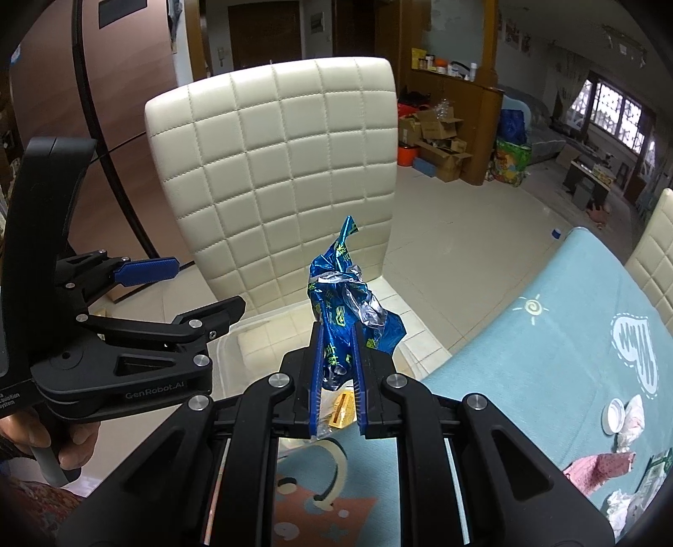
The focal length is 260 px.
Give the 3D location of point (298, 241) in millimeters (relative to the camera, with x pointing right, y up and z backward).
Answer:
(-67, 52, -464)

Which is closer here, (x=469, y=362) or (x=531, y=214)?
(x=469, y=362)

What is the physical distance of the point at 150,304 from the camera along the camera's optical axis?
3.721 ft

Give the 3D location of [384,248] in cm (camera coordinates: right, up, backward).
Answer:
(11.0, 4.8, -57.7)

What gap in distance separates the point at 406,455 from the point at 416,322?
549 mm

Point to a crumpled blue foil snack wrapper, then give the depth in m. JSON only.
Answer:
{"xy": [343, 303], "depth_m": 0.131}

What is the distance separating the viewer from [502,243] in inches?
54.95

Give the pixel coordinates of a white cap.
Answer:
[613, 414]

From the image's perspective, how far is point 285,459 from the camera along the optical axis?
0.155m

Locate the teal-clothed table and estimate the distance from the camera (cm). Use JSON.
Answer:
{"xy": [547, 336], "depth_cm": 19.6}

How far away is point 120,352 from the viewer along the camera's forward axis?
0.233ft

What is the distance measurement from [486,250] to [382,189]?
121.8cm

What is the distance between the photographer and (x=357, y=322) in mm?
118

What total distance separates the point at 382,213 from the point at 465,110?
5.978 feet

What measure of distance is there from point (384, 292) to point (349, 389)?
0.268 m

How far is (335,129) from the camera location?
35.7 cm

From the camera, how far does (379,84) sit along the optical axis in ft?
1.078

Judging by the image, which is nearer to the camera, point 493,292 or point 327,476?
point 327,476

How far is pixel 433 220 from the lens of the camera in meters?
1.545

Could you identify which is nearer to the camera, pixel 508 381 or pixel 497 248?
pixel 508 381
